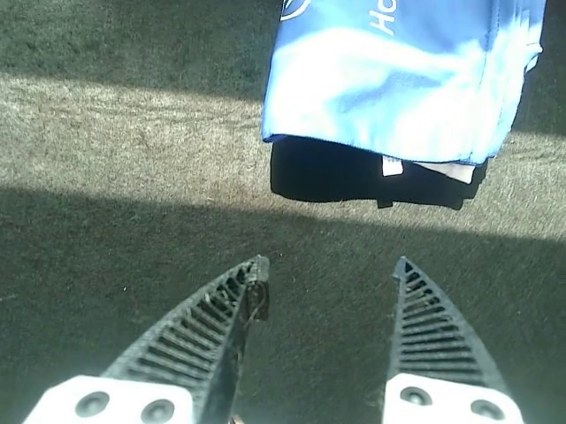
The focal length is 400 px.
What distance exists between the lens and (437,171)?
329mm

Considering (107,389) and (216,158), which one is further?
(216,158)

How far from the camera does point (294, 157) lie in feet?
1.021

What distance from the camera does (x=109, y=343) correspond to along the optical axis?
0.905ft

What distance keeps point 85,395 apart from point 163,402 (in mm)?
15

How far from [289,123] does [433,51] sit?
0.116 meters

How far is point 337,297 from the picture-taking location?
303 mm

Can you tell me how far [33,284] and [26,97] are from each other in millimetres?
132

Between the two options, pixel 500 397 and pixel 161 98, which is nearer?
pixel 500 397

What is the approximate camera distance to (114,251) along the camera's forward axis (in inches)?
11.12

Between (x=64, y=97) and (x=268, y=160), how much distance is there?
0.154m

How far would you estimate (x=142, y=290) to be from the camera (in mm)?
282

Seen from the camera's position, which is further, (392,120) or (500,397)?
(392,120)

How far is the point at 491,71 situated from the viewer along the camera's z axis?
10.67 inches

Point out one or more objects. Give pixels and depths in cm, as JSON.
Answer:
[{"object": "black shirt", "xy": [355, 172], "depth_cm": 31.8}, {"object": "blue shirt", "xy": [388, 79], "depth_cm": 27.0}]

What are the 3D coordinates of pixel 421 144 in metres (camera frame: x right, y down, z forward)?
(0.098, -0.043, 0.278)

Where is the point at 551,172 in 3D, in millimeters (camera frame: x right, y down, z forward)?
(236, -29, 349)

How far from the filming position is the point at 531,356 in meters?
0.321
